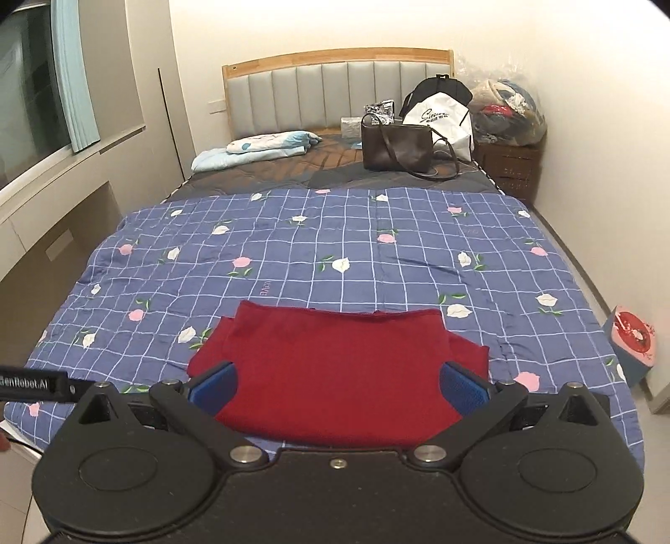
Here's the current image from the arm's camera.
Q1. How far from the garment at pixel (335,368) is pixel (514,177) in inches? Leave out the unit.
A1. 78.1

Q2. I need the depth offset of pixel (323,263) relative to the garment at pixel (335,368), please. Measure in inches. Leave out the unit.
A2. 10.0

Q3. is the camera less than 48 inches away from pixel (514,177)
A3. No.

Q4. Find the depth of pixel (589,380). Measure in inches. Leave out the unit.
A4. 17.1

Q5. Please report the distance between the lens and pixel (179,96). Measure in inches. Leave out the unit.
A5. 74.3

